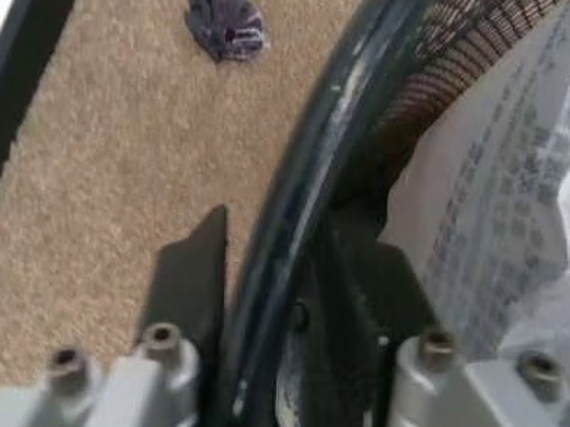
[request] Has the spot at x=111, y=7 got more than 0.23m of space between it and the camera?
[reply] yes
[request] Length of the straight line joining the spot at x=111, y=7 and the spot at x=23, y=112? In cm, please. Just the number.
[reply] 9.0
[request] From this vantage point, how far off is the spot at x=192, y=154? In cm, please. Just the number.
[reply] 35.1
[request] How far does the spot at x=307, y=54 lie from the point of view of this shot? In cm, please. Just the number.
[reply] 36.1
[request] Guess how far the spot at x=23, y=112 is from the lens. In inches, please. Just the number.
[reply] 13.4
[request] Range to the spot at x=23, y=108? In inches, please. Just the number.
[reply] 13.4
